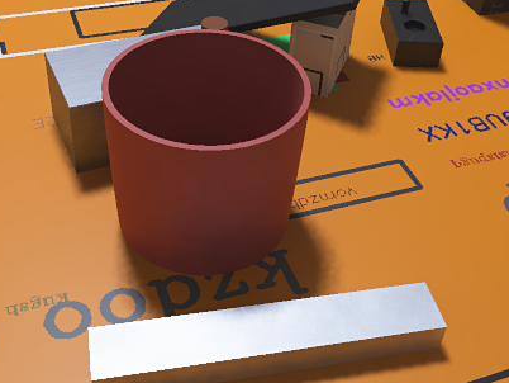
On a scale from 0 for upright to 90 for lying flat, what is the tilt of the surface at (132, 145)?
1°
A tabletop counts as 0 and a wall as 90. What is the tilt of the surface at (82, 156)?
90°
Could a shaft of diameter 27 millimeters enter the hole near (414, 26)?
no
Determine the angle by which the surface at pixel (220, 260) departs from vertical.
3°
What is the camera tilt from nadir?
47°
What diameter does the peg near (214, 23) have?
16 millimeters
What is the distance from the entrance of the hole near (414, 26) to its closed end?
6 millimeters
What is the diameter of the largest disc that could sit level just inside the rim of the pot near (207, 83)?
97 millimeters
